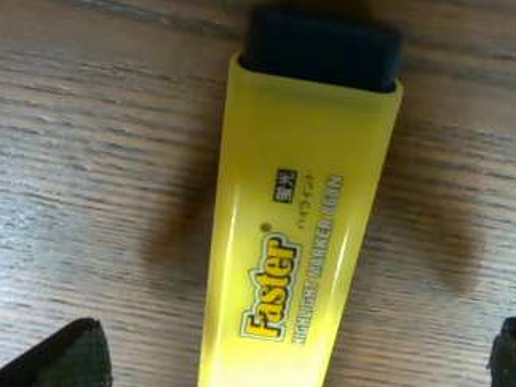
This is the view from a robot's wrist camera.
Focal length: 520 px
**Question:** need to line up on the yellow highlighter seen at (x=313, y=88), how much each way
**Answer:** Move the gripper 0.2 centimeters to the right and 4.9 centimeters up.

